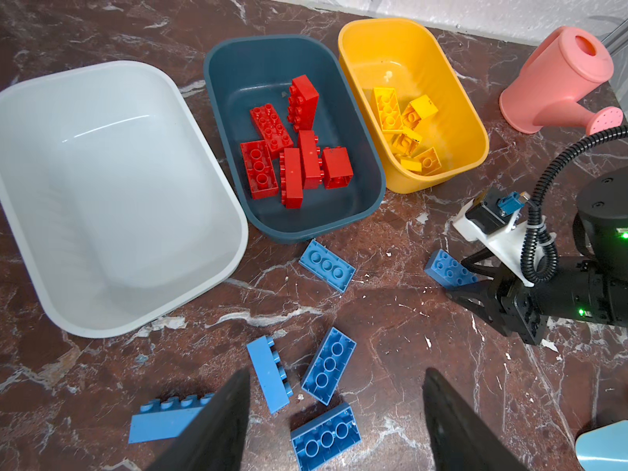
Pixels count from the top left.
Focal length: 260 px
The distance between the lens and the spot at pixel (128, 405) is 26.4 cm.
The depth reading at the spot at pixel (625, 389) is 34.1 cm.
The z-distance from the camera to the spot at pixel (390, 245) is 35.0 cm.
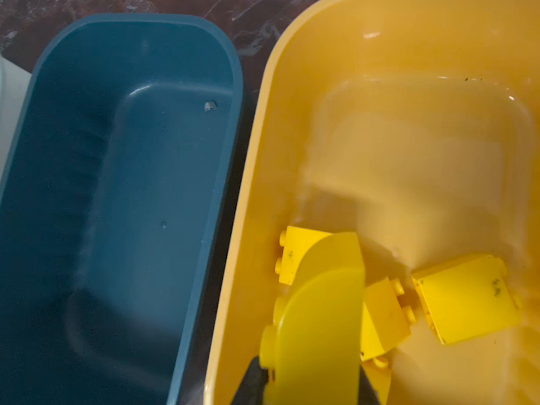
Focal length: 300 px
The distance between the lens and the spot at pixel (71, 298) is 26.7 cm.
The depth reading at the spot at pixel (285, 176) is 18.7 cm.
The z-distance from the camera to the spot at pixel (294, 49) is 16.5 cm.
